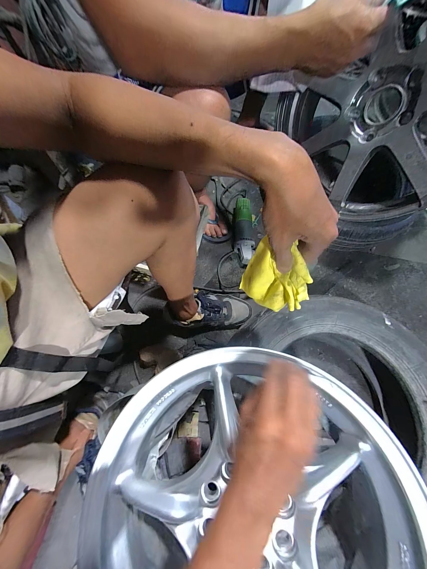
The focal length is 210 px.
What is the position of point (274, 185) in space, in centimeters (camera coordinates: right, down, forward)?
(5.2, -8.5, 18.1)

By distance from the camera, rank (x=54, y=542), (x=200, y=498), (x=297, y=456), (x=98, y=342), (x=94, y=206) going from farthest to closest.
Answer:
(x=54, y=542), (x=98, y=342), (x=200, y=498), (x=94, y=206), (x=297, y=456)

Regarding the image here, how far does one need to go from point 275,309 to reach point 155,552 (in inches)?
16.48

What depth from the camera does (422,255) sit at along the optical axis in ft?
2.50

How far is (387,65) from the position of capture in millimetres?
459

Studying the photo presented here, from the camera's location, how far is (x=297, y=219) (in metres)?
0.20

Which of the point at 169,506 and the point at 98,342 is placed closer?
the point at 169,506

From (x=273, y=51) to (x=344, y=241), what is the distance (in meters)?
0.53

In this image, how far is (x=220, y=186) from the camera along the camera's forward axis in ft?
2.78

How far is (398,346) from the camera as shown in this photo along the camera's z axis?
0.49 meters

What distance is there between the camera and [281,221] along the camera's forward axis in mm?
202

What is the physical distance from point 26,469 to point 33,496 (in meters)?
0.08

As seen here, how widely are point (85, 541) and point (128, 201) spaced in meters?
0.42

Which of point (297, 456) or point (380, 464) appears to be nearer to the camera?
point (297, 456)

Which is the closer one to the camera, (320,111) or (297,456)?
(297,456)

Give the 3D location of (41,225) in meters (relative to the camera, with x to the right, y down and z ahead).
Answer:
(-0.217, -0.074, 0.264)

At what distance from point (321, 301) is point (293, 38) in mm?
469

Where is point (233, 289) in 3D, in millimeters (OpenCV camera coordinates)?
(66, 17, 690)

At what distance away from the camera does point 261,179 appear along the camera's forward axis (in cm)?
18.3

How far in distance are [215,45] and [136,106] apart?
0.737ft

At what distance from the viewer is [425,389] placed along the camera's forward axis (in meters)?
0.46

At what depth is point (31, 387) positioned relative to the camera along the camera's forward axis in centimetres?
30.2

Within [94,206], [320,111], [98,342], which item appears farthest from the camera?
[320,111]
